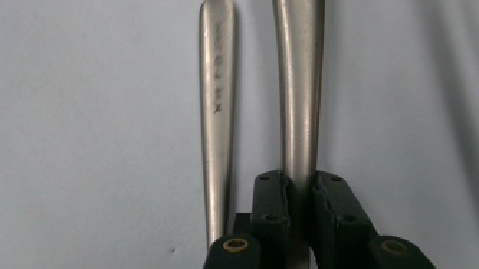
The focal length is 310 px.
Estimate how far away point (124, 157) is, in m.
0.109
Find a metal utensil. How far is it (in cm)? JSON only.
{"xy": [217, 19], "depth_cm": 10.0}
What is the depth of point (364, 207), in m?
0.114
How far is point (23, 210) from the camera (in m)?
0.110
